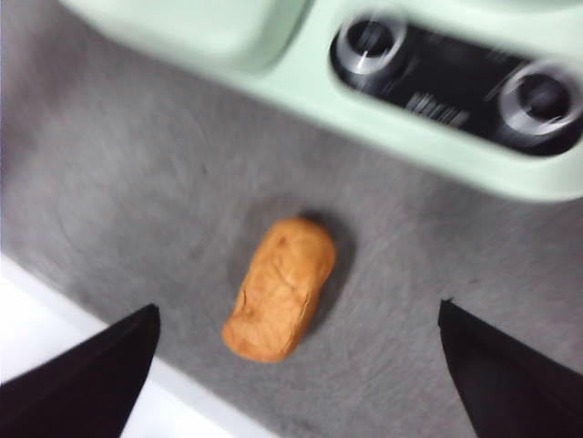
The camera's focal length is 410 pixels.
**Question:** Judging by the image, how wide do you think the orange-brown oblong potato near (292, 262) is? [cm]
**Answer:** 4.6 cm.

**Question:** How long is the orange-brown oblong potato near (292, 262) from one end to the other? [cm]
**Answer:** 9.0 cm.

